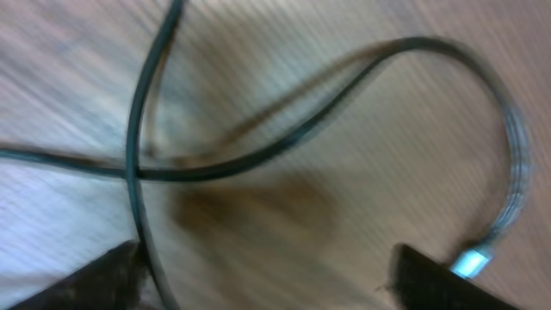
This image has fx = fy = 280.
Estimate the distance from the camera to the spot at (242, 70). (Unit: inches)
4.4 inches
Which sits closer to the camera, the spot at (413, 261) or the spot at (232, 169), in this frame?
the spot at (413, 261)
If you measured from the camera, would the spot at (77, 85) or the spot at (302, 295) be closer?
the spot at (77, 85)
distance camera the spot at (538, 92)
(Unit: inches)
5.6 inches
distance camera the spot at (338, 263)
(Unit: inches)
5.4 inches
